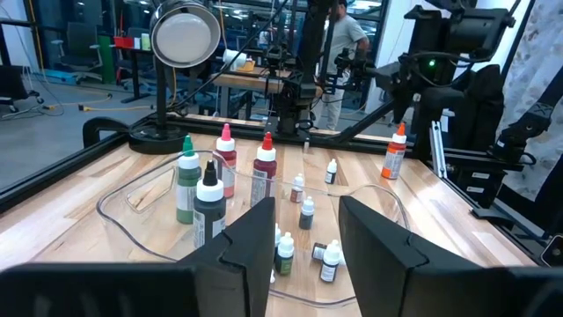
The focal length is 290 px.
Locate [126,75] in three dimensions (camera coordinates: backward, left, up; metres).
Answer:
(-4.290, 2.394, 1.309)

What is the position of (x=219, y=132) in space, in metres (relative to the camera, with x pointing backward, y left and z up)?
(-0.774, 0.175, 0.079)

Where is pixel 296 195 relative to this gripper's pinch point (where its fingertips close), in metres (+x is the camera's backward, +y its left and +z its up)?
(-0.374, -0.012, -0.039)

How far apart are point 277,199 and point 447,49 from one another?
0.39 meters

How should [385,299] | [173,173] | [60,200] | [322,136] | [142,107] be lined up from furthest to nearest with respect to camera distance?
1. [142,107]
2. [322,136]
3. [173,173]
4. [60,200]
5. [385,299]

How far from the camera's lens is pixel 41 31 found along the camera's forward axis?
3.84 m

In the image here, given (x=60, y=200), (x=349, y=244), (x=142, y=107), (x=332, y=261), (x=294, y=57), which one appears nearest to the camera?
(x=349, y=244)

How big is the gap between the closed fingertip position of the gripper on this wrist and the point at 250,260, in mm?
50

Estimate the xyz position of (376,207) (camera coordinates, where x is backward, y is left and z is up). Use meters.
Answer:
(-0.505, -0.165, -0.081)

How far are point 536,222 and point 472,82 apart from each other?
1.42m

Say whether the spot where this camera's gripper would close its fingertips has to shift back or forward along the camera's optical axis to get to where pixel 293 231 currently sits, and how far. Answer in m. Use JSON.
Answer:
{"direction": "forward", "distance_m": 0.300}

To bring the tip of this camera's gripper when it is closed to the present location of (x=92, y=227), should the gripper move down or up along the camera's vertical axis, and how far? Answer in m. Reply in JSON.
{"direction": "down", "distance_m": 0.066}

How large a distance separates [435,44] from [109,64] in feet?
15.71

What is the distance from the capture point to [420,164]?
763mm

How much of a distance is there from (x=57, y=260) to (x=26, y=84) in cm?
426.9

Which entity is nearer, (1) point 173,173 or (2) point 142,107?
(1) point 173,173

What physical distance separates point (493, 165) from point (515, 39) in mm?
3023

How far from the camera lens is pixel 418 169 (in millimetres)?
722

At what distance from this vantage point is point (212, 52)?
21.65 inches

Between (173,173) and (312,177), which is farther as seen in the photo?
(312,177)

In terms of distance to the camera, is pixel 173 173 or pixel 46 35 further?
pixel 46 35

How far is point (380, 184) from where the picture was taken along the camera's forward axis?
59.9 centimetres

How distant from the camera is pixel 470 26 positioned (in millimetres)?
442

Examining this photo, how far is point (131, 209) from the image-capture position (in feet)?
1.35

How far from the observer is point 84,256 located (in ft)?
1.04

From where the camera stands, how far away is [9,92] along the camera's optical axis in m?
3.15

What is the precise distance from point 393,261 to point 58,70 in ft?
17.51
